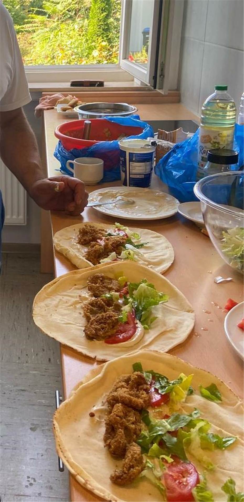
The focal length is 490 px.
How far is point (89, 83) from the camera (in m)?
2.719
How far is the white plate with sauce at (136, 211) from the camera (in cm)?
148.0
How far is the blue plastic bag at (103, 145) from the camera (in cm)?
165.5
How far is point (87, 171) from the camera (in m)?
1.610
